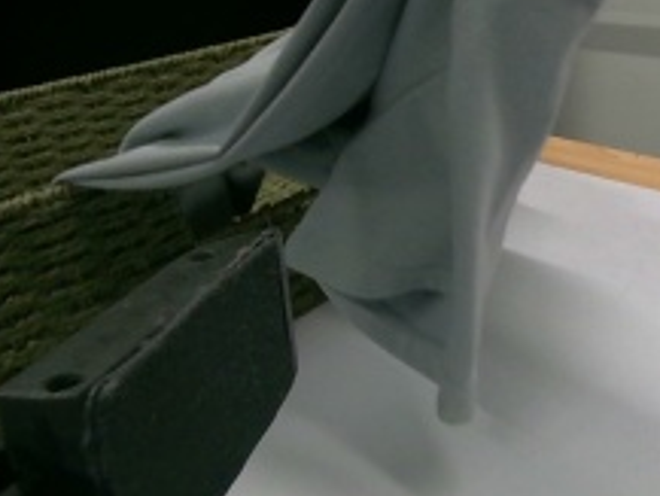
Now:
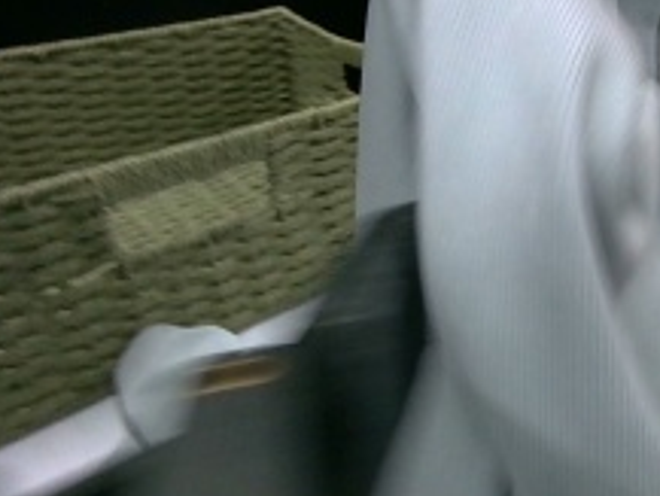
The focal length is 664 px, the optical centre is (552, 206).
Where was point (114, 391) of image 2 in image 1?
hidden
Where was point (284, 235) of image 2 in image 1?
hidden
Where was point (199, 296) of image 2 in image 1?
hidden
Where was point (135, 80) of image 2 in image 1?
hidden
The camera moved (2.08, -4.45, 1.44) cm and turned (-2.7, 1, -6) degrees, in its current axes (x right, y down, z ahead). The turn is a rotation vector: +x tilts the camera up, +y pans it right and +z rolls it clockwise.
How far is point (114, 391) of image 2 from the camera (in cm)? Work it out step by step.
Match in image 1: hidden, so can't triangulate
Depth ~ 34.0 cm
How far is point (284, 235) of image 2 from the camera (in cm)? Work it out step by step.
Match in image 1: hidden, so can't triangulate
Depth ~ 38.4 cm
